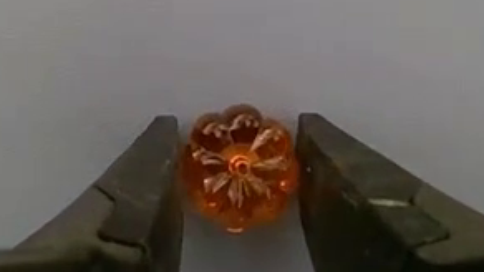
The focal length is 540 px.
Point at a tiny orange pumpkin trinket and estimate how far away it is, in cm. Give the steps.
Location: (237, 161)
Edge pixels: (190, 137), (289, 198)
Span in pixels = sqrt((289 - 190)^2 + (198 - 137)^2) = 116 px
Physical span ≈ 2.1 cm
Distance from the camera = focal length * physical span / span in pixels = 540 * 2.1 / 116 = 9.8 cm
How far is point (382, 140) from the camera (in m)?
0.111
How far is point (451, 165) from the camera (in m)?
0.110
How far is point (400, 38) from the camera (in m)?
0.113
